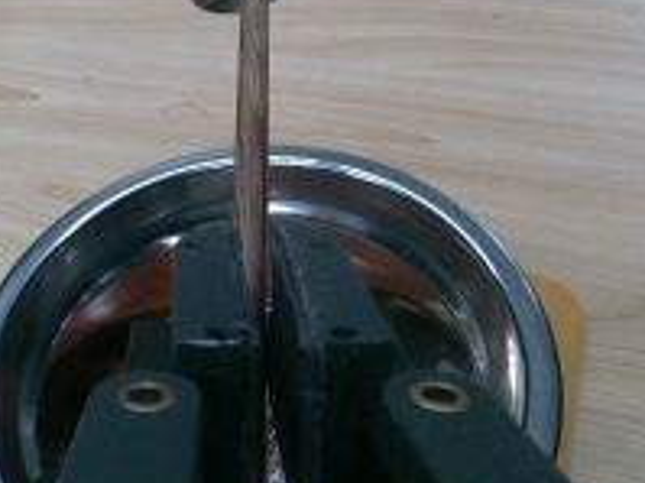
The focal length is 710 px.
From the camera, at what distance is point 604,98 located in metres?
0.292

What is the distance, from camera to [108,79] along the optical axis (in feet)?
1.034

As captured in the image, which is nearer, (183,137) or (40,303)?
(40,303)

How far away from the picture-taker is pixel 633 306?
0.230m

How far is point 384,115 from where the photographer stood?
0.954ft

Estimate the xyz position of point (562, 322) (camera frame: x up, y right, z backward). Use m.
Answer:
(-0.024, 0.068, -0.223)

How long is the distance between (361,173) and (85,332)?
0.088m

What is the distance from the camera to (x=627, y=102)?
0.954 feet

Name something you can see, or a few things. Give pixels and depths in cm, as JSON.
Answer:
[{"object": "steel bowl", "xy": [8, 322], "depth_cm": 16.9}]

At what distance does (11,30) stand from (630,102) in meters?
0.287

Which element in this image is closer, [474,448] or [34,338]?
[474,448]

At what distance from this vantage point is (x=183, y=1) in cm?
35.5

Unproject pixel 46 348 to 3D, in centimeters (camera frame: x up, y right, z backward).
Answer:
(-2.9, -7.4, -17.9)

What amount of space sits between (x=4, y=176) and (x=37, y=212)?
29 millimetres

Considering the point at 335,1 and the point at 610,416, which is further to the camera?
the point at 335,1

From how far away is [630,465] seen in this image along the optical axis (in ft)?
0.649

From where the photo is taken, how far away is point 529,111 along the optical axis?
0.289 meters

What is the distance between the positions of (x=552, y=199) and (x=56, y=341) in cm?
17.3
